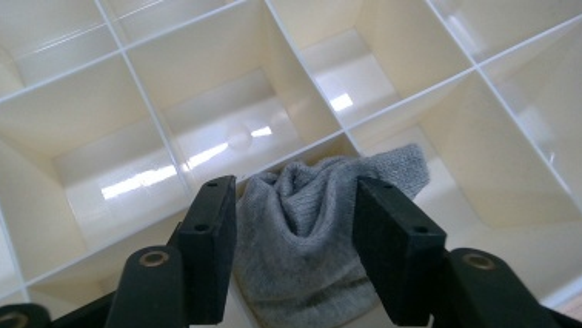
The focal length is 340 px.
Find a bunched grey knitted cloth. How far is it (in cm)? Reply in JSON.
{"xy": [301, 254], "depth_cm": 9.6}
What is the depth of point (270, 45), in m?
0.143
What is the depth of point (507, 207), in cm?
13.6
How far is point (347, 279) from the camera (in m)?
0.103
